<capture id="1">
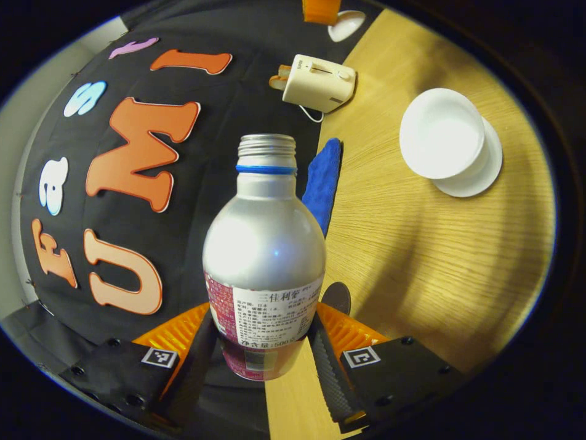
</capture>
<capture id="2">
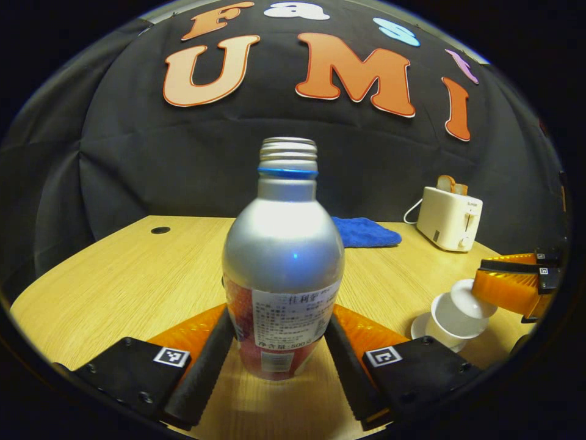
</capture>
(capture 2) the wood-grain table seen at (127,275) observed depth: 0.221m
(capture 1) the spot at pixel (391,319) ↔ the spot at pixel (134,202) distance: 0.606m
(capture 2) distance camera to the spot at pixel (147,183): 0.460m
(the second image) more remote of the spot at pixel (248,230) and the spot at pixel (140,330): the spot at pixel (140,330)
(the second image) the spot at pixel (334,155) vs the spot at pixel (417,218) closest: the spot at pixel (334,155)
